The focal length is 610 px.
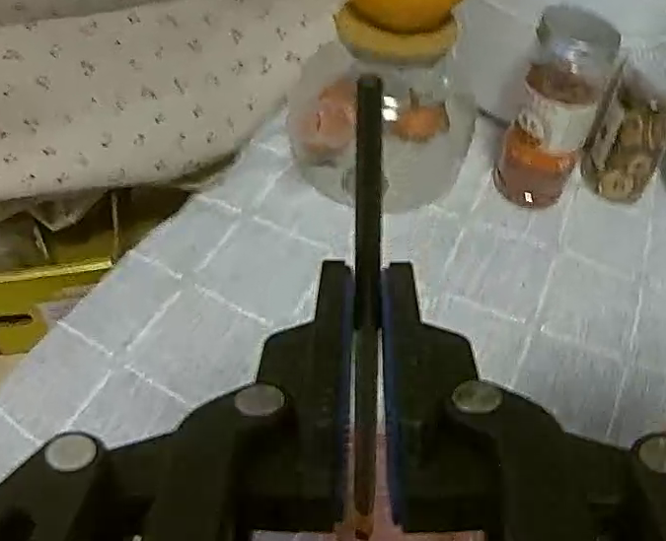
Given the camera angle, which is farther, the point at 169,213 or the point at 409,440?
the point at 169,213

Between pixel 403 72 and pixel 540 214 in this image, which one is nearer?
pixel 403 72

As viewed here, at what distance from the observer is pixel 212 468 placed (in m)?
0.07

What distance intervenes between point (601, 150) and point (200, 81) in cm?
38.9

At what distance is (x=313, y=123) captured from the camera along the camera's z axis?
16.66 inches

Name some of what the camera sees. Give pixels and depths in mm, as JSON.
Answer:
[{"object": "slim black chopstick", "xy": [367, 189], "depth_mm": 130}]

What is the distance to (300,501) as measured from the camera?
7.4 cm

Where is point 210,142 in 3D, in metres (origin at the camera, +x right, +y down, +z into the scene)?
(-0.126, -0.128, 0.601)

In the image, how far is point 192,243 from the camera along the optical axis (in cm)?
40.9

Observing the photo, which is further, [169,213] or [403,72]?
[169,213]

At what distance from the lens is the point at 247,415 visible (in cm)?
8.2

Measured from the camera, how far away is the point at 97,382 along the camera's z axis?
1.112 feet

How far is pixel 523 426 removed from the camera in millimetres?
76

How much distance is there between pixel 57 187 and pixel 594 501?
0.56m

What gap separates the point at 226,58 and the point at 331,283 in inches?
20.66

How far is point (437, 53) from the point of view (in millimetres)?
368

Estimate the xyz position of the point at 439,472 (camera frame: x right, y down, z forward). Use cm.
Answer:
(1.3, 2.7, 7.5)

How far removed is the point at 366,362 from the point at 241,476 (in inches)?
2.17
